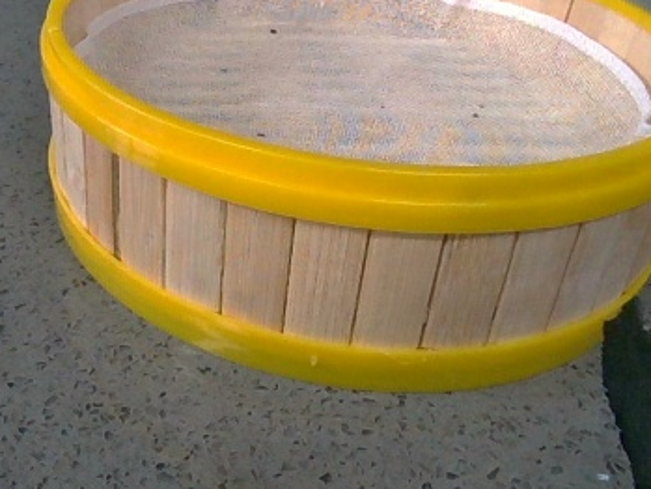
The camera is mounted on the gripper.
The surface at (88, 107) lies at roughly 19.0 centimetres from the camera.
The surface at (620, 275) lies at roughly 22.0 centimetres from the camera.
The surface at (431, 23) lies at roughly 35.2 centimetres from the camera.
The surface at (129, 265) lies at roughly 21.0 centimetres from the camera.
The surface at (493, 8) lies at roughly 34.4 centimetres from the camera.
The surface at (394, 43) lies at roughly 34.3 centimetres from the camera.
